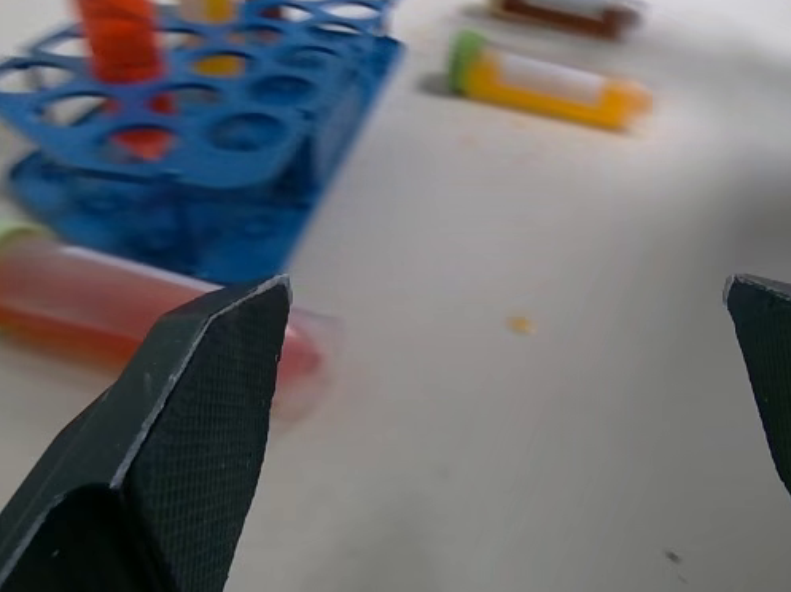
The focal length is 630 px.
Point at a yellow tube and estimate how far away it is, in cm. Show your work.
Pixel: (489, 74)
Endpoints: (452, 58), (635, 116)
Size in pixels = √((635 - 452)² + (116 - 58)²) = 192 px
True size ≈ 10.5 cm
Depth = focal length · true size / size in pixels = 630 · 10.5 / 192 = 34.5 cm
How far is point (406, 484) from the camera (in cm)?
16.4
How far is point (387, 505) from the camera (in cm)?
15.8
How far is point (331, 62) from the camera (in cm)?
28.0
